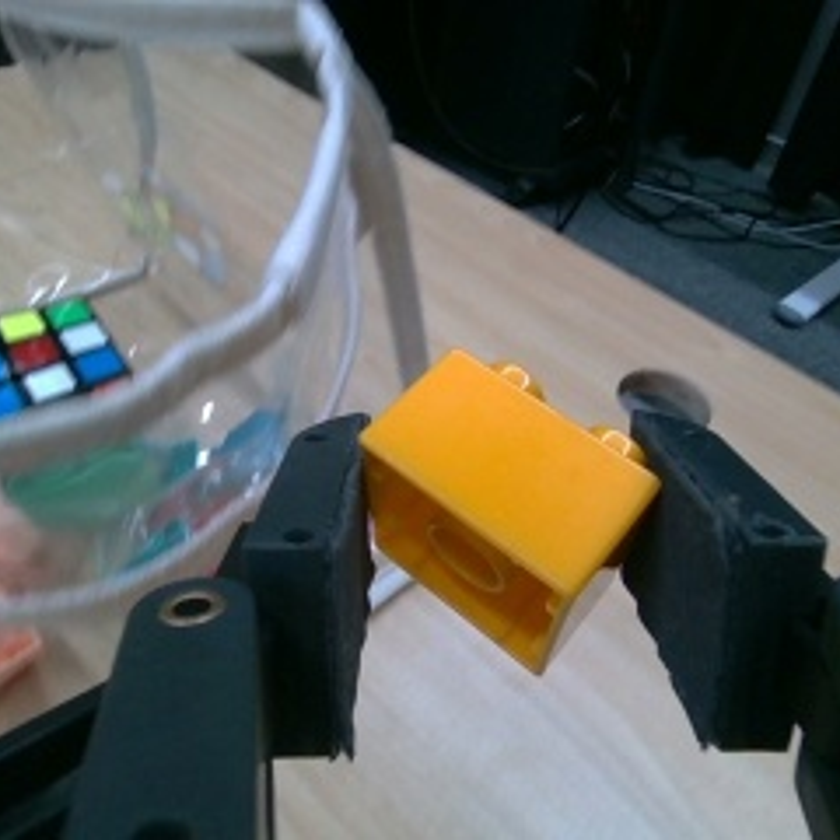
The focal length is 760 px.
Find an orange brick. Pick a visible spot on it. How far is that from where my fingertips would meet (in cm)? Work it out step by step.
Where the fingertips would meet: at (497, 465), depth ≈ 11.2 cm
Orange brick: at (502, 502), depth ≈ 8.3 cm
Ahead = object depth - fingertip depth = 8.3 - 11.2 = -2.9 cm
Right of the fingertips ≈ -0.2 cm
Down from the fingertips ≈ 0.2 cm
Total distance = √(ahead² + right² + down²) = √((-2.9)² + (-0.2)² + 0.2²) = 2.9 cm
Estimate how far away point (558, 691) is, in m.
0.277
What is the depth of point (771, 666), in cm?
7.2
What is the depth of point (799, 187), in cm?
189.1
